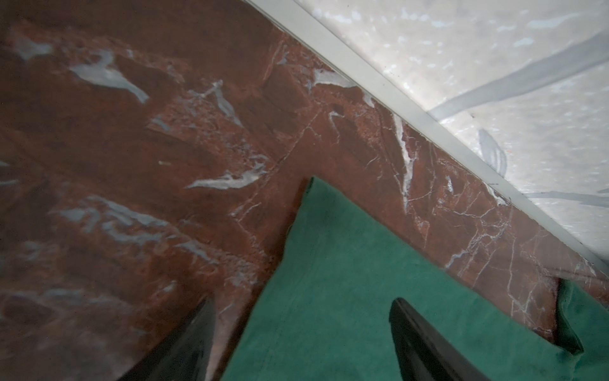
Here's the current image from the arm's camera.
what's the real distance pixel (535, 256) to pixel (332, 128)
About 29.8 cm.
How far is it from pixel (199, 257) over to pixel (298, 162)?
My estimate is 6.6 cm.
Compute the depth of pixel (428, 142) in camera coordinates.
It's about 17.0 cm away.
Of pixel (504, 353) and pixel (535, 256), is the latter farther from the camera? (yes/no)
yes
